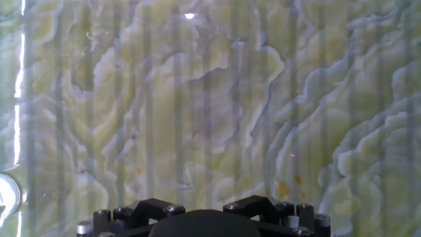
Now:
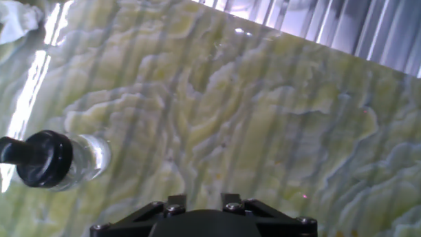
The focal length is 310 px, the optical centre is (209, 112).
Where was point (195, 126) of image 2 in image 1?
[96, 127]
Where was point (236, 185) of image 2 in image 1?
[161, 173]
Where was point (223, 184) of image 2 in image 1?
[147, 178]
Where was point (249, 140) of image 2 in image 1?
[157, 122]
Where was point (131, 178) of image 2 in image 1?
[49, 204]
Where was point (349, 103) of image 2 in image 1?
[246, 49]
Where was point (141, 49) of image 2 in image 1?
[11, 68]
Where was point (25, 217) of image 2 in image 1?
out of view
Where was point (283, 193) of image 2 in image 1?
[211, 164]
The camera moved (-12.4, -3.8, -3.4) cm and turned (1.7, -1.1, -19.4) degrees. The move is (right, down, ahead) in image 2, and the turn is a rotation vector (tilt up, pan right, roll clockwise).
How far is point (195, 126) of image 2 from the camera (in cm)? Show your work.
Match in image 1: (96, 127)
Lens distortion: small
With the camera's turn undone = (96, 127) rotated by (-1.7, 1.1, 19.4) degrees = (102, 99)
Parallax in x = 102 − 195 = -93 px
Pixels from centre = 102 − 209 = -107 px
Depth = (focal length × move right − pixels from centre × move ahead) / parallax = (310 × (-12.4) − (-107) × (-3.4)) / (-93) = (-3844 − 363.8) / (-93) = -4207.8 / (-93) = 45.2 cm
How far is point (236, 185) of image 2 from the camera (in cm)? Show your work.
Match in image 1: (161, 173)
Lens distortion: small
With the camera's turn undone = (161, 173) rotated by (-1.7, 1.1, 19.4) degrees = (148, 164)
Parallax in x = 148 − 236 = -88 px
Pixels from centre = 148 − 209 = -61 px
Depth = (focal length × move right − pixels from centre × move ahead) / parallax = (310 × (-12.4) − (-61) × (-3.4)) / (-88) = (-3844 − 207.4) / (-88) = -4051.4 / (-88) = 46.0 cm
